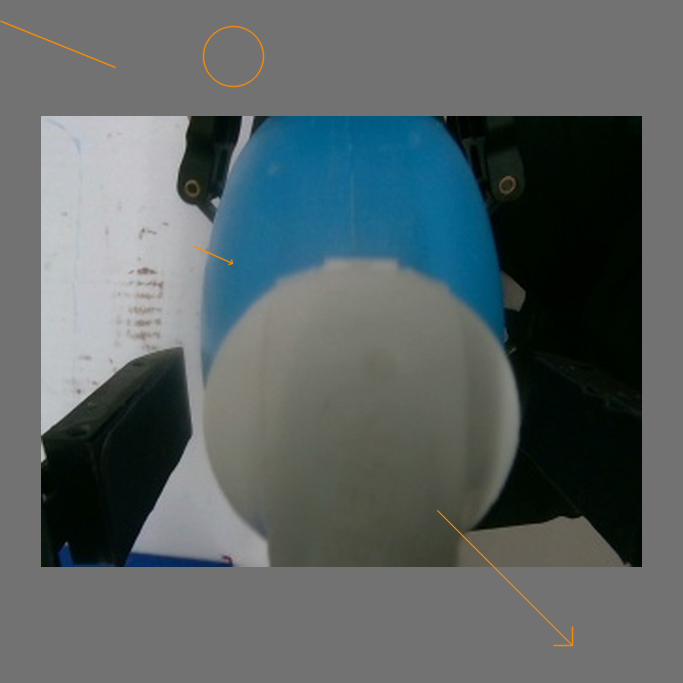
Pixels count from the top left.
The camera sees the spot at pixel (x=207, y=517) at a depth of 37 centimetres.
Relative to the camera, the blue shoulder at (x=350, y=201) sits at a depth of 6 centimetres.
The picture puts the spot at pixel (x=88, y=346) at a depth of 35 centimetres.
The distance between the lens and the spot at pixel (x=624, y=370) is 38 centimetres.
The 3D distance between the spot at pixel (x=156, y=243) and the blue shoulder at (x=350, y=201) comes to 33 centimetres.
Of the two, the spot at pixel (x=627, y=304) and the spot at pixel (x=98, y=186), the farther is the spot at pixel (x=627, y=304).
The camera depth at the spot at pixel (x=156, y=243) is 34 centimetres.
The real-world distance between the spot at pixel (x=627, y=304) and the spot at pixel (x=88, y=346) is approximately 48 centimetres.
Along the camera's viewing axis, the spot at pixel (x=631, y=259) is 39 centimetres out.
